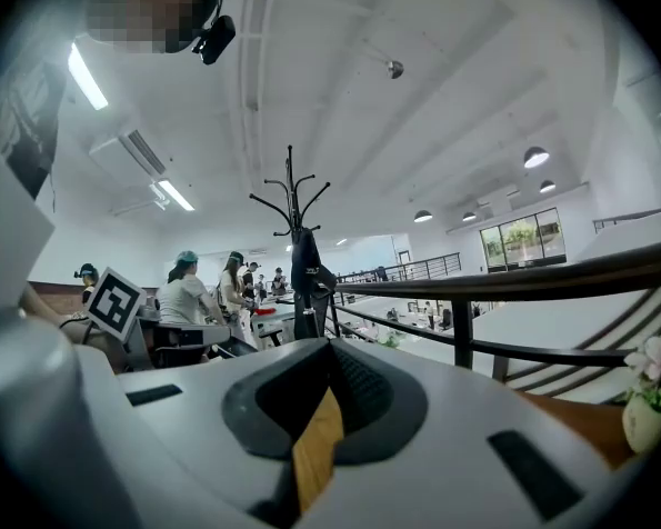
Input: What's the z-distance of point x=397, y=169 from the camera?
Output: around 375 cm
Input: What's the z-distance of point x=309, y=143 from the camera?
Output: around 274 cm
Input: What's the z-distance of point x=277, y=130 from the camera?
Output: around 225 cm
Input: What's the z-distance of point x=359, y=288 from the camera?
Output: around 109 cm
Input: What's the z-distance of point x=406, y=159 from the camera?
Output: around 339 cm
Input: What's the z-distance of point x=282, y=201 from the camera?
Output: around 424 cm
